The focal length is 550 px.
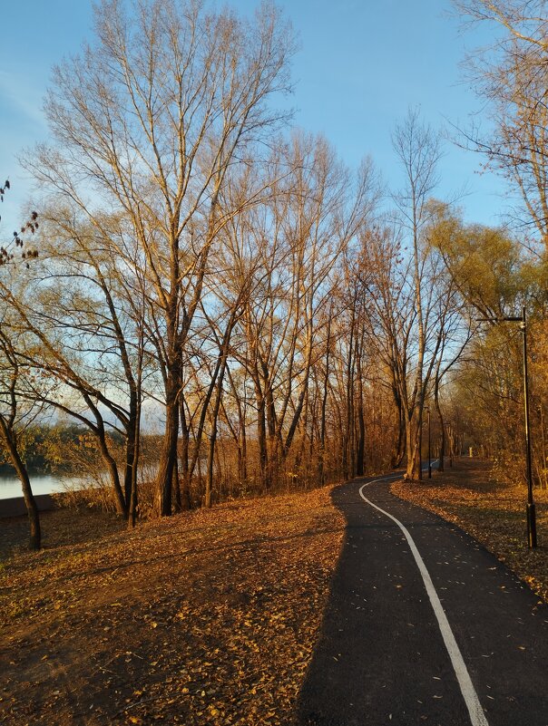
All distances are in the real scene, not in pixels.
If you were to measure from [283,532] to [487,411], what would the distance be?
54.6ft

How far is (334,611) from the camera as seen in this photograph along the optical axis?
6.68 metres

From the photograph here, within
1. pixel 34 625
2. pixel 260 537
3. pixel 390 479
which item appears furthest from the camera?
pixel 390 479

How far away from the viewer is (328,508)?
54.6 feet

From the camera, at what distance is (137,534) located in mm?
14984

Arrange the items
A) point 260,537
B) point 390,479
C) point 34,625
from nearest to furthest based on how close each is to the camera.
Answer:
1. point 34,625
2. point 260,537
3. point 390,479

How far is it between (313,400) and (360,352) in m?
4.93

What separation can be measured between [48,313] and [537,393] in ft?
63.7

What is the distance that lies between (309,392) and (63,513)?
1640 centimetres

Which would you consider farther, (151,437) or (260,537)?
(151,437)

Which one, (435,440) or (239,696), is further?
(435,440)

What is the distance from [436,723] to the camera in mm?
4078

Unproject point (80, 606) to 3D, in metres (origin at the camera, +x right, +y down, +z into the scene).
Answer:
(-2.58, 3.25, 7.28)

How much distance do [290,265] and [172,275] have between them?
9.38 meters

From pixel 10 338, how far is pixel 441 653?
1651cm

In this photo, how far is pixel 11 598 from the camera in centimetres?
902

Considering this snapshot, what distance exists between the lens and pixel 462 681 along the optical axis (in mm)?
4789

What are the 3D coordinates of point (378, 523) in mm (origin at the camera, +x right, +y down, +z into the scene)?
(2604, 3991, 13570)

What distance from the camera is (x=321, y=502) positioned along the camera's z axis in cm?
1894

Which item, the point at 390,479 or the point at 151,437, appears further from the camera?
the point at 390,479

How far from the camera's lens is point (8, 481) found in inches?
1548

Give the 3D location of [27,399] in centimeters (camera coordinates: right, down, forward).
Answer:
(-850, 125, 1884)

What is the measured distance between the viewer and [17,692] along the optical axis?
15.3ft
